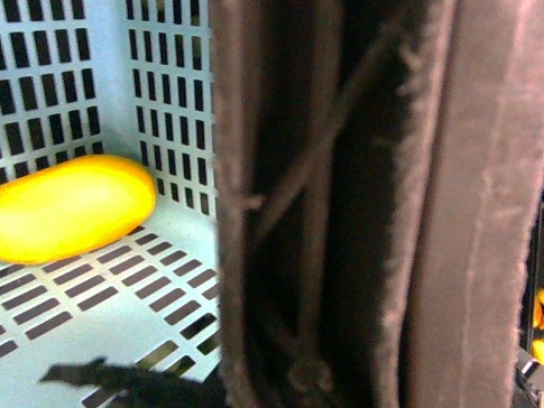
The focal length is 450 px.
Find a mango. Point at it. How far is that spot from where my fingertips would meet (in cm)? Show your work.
Where the fingertips would meet: at (337, 268), depth ≈ 10.2 cm
Mango: at (56, 207), depth ≈ 26.9 cm
Forward = object depth - fingertip depth = 26.9 - 10.2 = 16.7 cm
Right of the fingertips ≈ -15.5 cm
Down from the fingertips ≈ -0.1 cm
Straight-line distance = sqrt(forward^2 + right^2 + down^2) = sqrt(16.7^2 + (-15.5)^2 + (-0.1)^2) = 22.8 cm
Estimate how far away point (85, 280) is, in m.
0.269
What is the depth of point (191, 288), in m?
0.262
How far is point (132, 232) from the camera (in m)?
0.318
